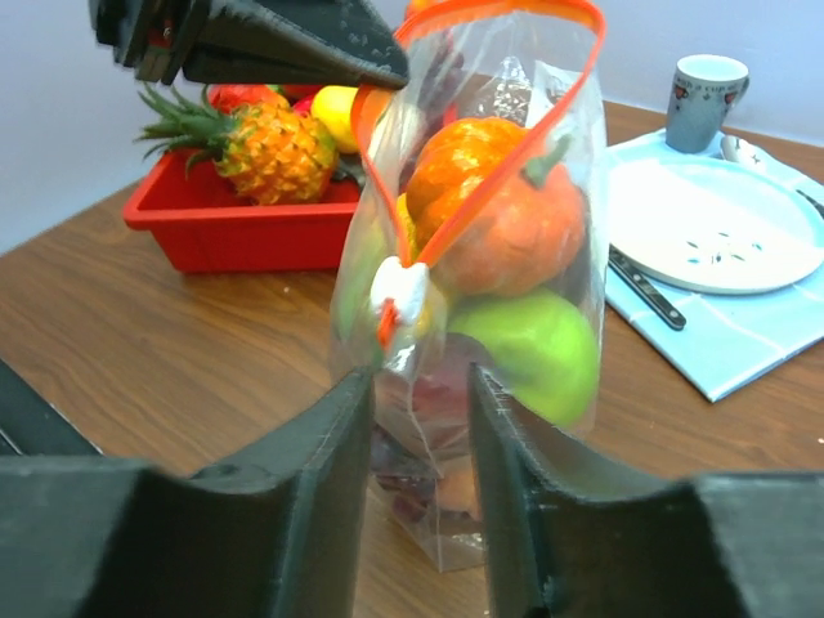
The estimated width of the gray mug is 0.063 metres.
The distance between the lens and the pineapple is 0.462 metres.
